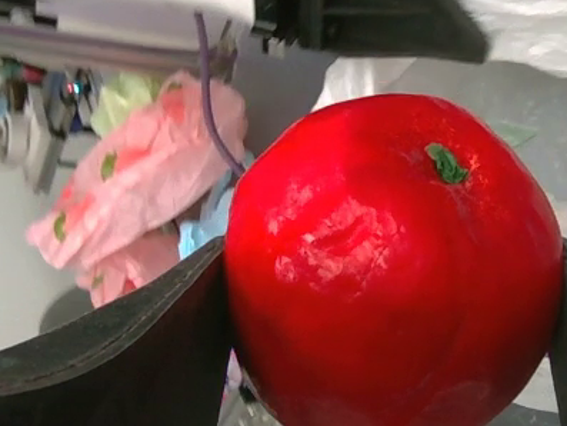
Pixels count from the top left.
(1) Find the distance between the red tomato at pixel x=394, y=270 and the camera. Use cm. Return JSON.
Solution: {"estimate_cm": 10.7}
(2) How far is the point at x=494, y=92 from where the picture was taken? Use cm. Return JSON.
Solution: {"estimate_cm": 46.5}
(3) Please identify which of the point at x=299, y=20 and the point at x=277, y=392 is nearest the camera. Return JSON.
Solution: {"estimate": "point at x=277, y=392"}
(4) Please tell me the depth of the point at x=154, y=319 as seen from the camera. Use cm. Return JSON.
Solution: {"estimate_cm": 10.1}
(5) I want to know how far the point at x=494, y=92 is from the point at x=417, y=368. Use cm. Return JSON.
Solution: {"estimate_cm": 40.2}
(6) What's the range from the camera to the point at x=137, y=412? Use cm. Return JSON.
Solution: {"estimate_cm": 9.5}
